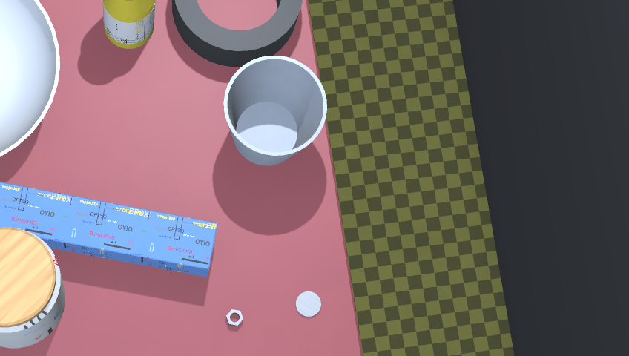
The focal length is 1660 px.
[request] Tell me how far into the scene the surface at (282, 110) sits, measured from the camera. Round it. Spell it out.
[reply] One hundred forty-six centimetres.
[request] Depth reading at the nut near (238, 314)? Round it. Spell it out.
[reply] One hundred forty-one centimetres.
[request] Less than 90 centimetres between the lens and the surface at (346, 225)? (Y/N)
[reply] N.
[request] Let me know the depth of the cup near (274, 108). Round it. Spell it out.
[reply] One hundred forty-six centimetres.
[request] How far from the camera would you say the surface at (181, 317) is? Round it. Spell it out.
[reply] One hundred forty-one centimetres.
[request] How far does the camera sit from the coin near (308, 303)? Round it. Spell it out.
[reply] One hundred forty-three centimetres.
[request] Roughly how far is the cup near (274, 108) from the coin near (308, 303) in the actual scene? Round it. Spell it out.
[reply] Seventeen centimetres.
